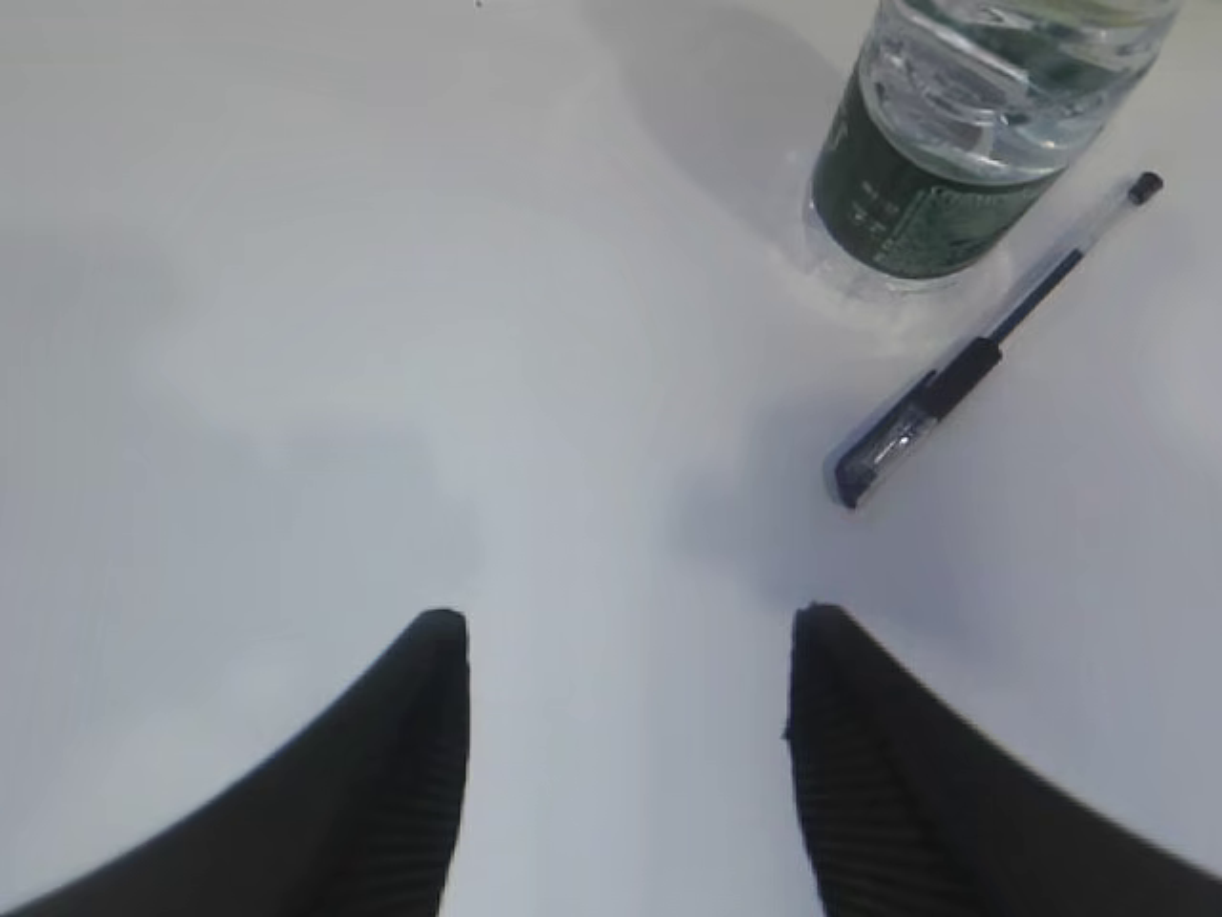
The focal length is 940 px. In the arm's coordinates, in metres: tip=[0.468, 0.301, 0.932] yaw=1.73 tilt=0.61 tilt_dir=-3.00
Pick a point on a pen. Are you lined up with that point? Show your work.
Pen: pixel (936, 396)
Where the gripper would land if lowered straight down: (611, 665)
Gap right in the picture ~ 0.099 m
Gap up in the picture ~ 0.081 m
Picture right, in the arm's axes = (cos(yaw), sin(yaw)) = (cos(1.73), sin(1.73)) = (-0.159, 0.987)
Picture up, in the arm's axes = (-sin(yaw), cos(yaw)) = (-0.987, -0.159)
Move = gap right * picture right + gap up * picture up = 0.099 * (-0.159, 0.987) + 0.081 * (-0.987, -0.159) = (-0.096, 0.085) m
Goal = tip + move = (0.468, 0.301) + (-0.096, 0.085) = (0.372, 0.386) m
Distance to move = sqrt((-0.096)**2 + 0.085**2) = 0.128 m
Lined up (within 0.02 m)? 0.128 >= 0.02, so no
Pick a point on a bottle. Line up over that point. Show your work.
Bottle: pixel (974, 96)
Where the gripper would land if lowered straight down: (611, 665)
Gap right in the picture ~ 0.078 m
Gap up in the picture ~ 0.123 m
Picture right, in the arm's axes = (cos(yaw), sin(yaw)) = (cos(1.73), sin(1.73)) = (-0.159, 0.987)
Picture up, in the arm's axes = (-sin(yaw), cos(yaw)) = (-0.987, -0.159)
Move = gap right * picture right + gap up * picture up = 0.078 * (-0.159, 0.987) + 0.123 * (-0.987, -0.159) = (-0.134, 0.057) m
Goal = tip + move = (0.468, 0.301) + (-0.134, 0.057) = (0.334, 0.358) m
Distance to move = sqrt((-0.134)**2 + 0.057**2) = 0.146 m
Lined up already (within 0.02 m)? 0.146 >= 0.02, so no
